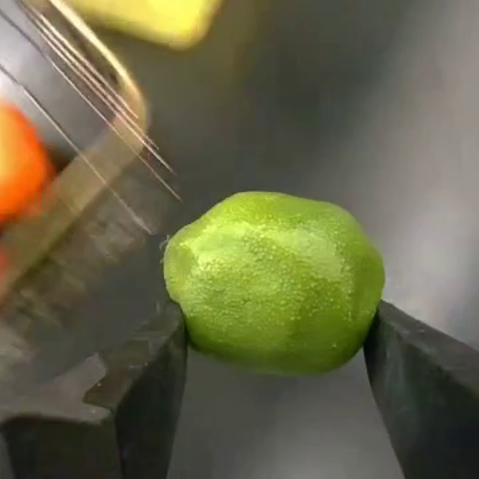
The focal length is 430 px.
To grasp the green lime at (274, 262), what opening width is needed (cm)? 5.2 centimetres.
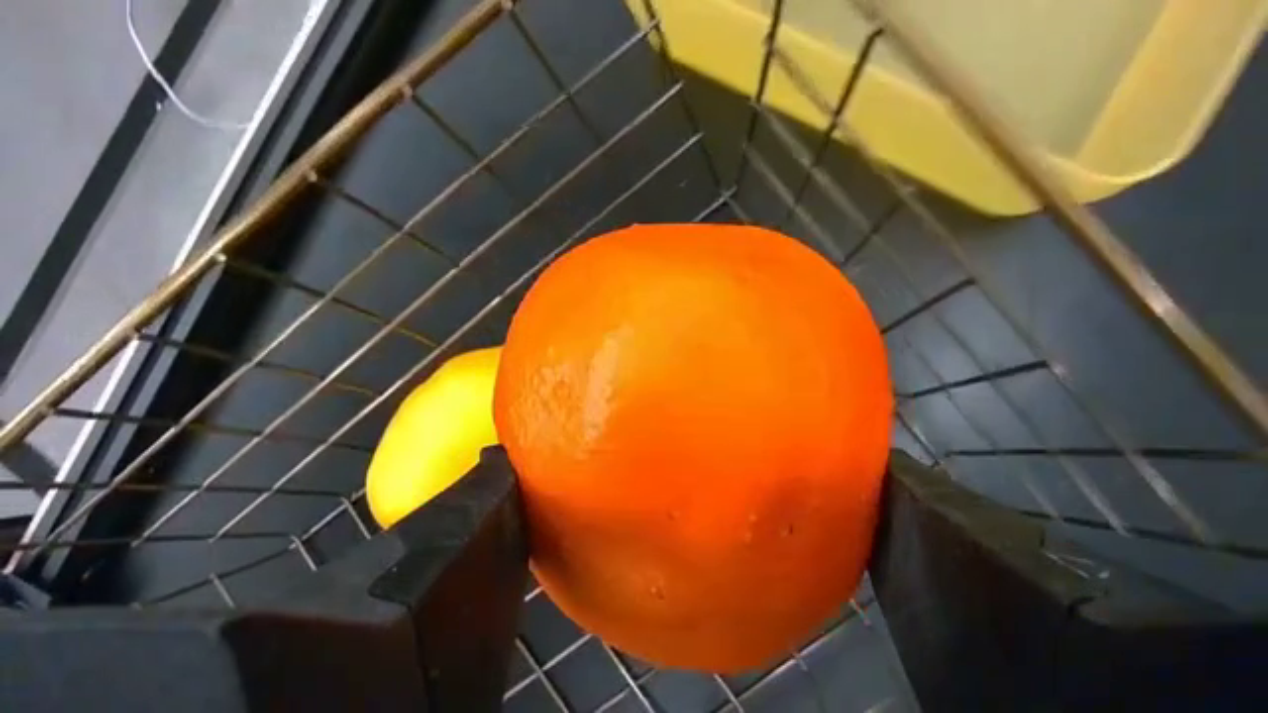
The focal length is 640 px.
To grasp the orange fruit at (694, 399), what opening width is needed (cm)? 5.8 centimetres.
